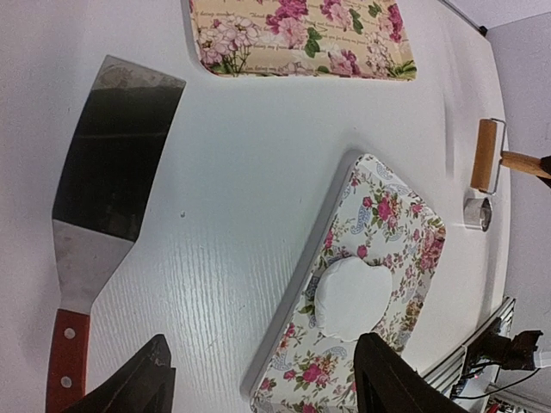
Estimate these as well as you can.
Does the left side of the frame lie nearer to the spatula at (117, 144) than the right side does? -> yes
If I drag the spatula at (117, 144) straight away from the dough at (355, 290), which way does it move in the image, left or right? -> left
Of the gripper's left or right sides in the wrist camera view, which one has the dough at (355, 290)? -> right
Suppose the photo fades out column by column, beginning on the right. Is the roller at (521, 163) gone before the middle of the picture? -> yes
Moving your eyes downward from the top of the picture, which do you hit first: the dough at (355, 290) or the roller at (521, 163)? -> the roller
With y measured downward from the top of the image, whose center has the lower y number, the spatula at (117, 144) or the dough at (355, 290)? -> the spatula
